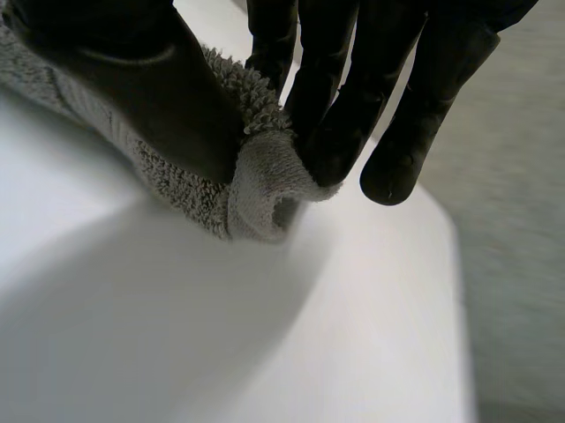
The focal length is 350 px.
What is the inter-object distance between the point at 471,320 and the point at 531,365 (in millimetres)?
121

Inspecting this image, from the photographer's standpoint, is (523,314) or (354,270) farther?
(523,314)

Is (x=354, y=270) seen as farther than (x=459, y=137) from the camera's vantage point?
No

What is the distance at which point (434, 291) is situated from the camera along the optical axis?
0.330 m

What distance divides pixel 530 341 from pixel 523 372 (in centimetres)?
6.7

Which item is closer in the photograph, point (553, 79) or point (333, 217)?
point (333, 217)

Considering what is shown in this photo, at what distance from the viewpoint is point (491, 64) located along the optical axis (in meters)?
0.463

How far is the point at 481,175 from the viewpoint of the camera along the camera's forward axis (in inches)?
20.24

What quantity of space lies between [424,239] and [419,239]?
0.051 feet

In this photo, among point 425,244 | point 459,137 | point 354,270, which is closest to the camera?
point 354,270

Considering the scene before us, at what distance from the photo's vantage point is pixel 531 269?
0.529 m

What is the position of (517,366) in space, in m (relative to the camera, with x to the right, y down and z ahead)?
(0.409, 0.271, 0.591)

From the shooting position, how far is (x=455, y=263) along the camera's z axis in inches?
16.60

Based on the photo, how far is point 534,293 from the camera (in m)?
0.540

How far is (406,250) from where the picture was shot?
33.7cm

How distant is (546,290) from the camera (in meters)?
0.531

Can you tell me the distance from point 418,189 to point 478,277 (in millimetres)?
186

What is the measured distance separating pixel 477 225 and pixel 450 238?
0.339ft

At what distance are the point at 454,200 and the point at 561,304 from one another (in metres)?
0.227

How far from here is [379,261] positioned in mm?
284

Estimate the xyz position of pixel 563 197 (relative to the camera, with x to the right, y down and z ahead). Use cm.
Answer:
(39.8, -1.5, 48.2)

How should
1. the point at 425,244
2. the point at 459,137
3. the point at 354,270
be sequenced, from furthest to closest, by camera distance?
the point at 459,137 > the point at 425,244 > the point at 354,270

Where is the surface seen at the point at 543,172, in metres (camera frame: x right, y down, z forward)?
(0.369, -0.051, 0.482)
